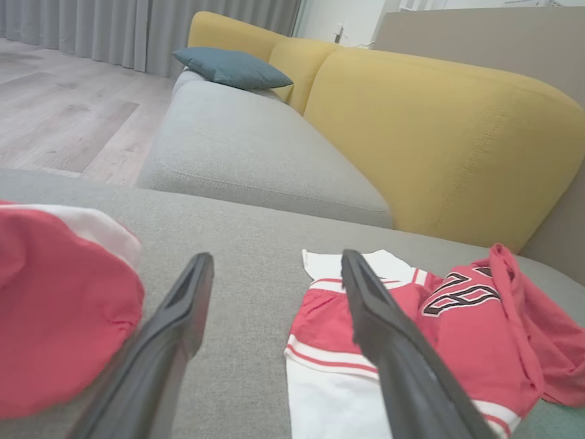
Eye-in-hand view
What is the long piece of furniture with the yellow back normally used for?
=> It is a sofa, normally used for sitting or lounging on.
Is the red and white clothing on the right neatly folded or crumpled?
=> It is crumpled, lying loosely on the grey surface.
How far are the blue pillow seen at (232, 68) and the garment seen at (468, 326) from each other? Report lengths in inches. Use a full sentence.
=> A string stretched from the blue pillow seen at (232, 68) to the garment seen at (468, 326) would measure 63.8 inches.
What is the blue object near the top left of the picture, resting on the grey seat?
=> It is a pillow.
I'm trying to figure out if the blue pillow seen at (232, 68) or the spot at pixel (156, 206) is closer to the camera. Which? Use a full sentence.
=> Of the blue pillow seen at (232, 68) and the spot at pixel (156, 206), the camera is closer to the spot at pixel (156, 206).
